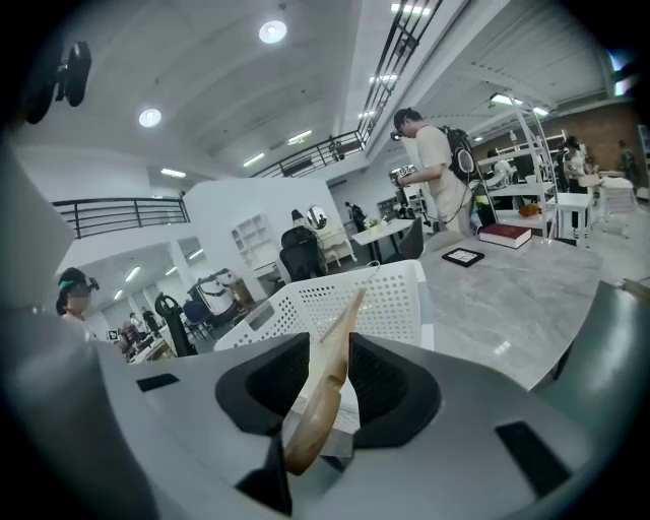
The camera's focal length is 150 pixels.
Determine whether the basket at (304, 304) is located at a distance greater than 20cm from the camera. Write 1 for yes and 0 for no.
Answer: 1
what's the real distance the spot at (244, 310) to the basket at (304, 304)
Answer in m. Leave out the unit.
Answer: 3.359
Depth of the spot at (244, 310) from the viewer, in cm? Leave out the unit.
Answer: 310.9
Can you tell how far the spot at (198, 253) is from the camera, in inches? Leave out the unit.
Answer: 158.4
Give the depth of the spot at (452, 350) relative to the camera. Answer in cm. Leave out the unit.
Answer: 24.8
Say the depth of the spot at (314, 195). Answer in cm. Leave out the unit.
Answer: 337.2
